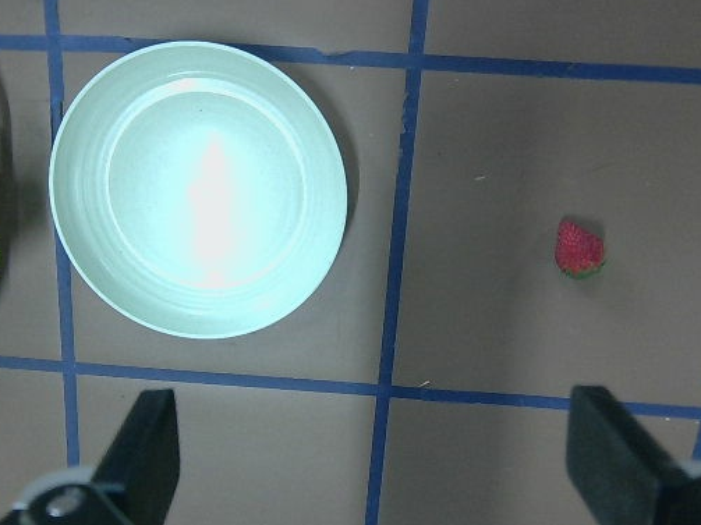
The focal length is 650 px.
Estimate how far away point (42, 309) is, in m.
0.48
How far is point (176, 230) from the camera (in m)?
0.45
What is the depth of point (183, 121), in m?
0.43
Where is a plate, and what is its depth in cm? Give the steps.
Pixel: (199, 188)
Edges: (49, 190), (346, 190)
Apparent size = 346 - 49 = 297 px
Physical size ~ 19.5 cm
Distance = focal length * physical size / apparent size = 650 * 19.5 / 297 = 42.7 cm
